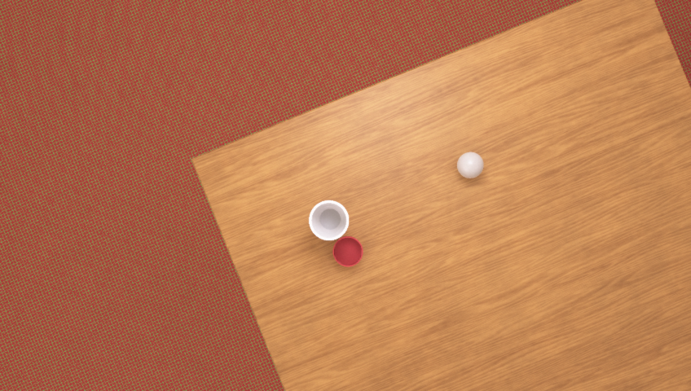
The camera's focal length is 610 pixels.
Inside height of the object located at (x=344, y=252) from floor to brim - 16 millimeters
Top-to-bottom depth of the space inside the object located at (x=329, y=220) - 69 millimeters
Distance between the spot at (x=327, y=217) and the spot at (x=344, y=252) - 65 millimeters
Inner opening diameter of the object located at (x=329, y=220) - 55 millimeters
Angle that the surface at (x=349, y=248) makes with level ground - 0°
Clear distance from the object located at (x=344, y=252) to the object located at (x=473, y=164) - 199 millimeters
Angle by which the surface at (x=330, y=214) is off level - 1°
